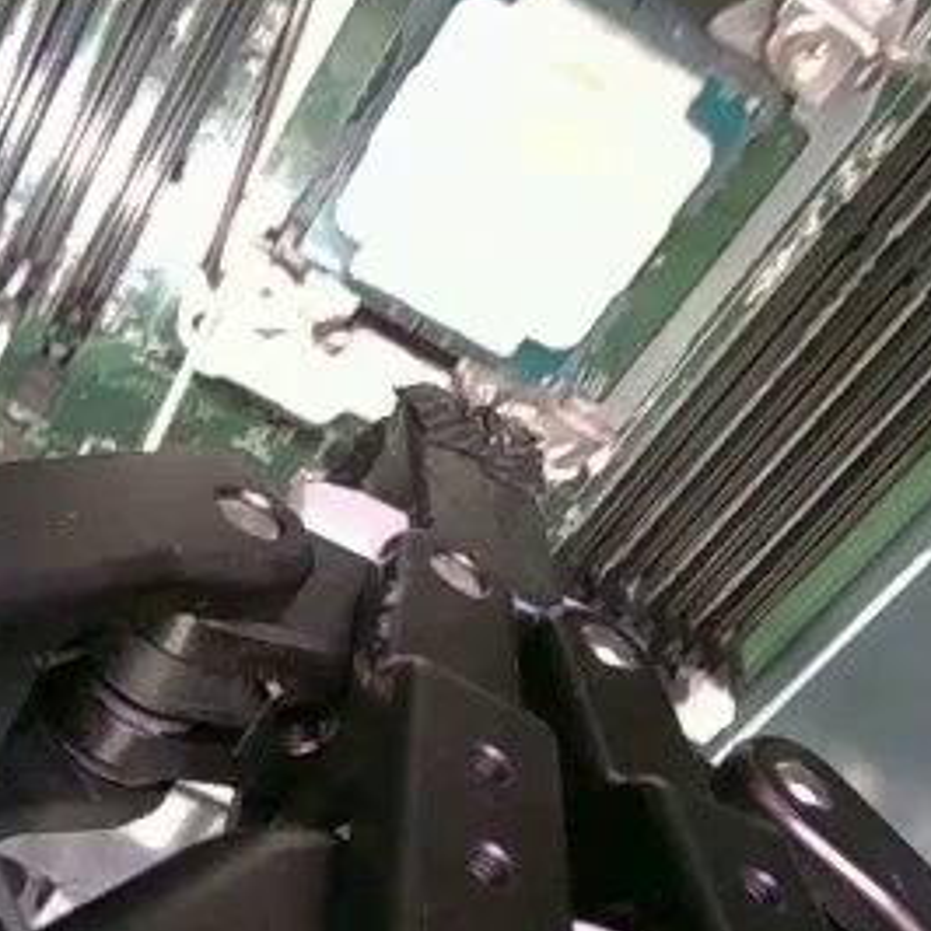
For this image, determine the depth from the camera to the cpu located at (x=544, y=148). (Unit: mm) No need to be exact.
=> about 195 mm
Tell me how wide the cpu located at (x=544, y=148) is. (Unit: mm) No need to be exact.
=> about 43 mm
